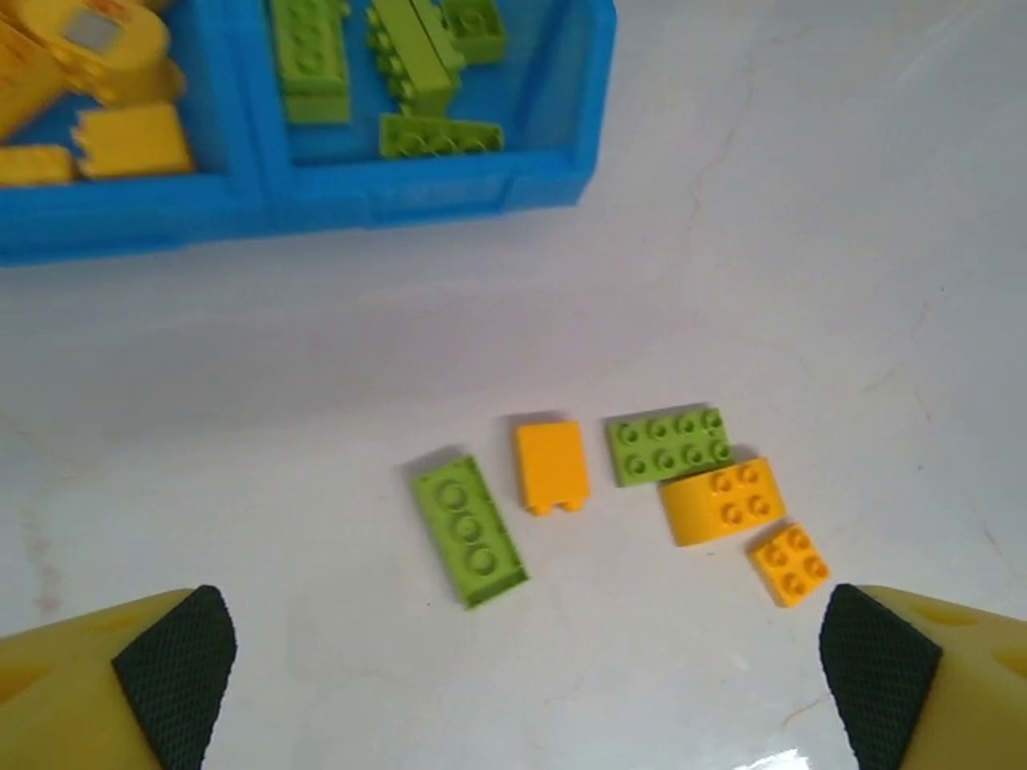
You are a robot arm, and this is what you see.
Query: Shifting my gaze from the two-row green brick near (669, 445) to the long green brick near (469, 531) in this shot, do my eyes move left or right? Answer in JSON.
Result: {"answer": "left"}
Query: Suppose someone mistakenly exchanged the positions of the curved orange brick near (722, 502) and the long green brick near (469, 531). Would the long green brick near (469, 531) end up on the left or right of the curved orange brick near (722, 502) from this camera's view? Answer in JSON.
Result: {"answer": "right"}
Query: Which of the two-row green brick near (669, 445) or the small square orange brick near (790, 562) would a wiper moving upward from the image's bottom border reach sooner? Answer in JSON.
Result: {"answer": "the small square orange brick"}
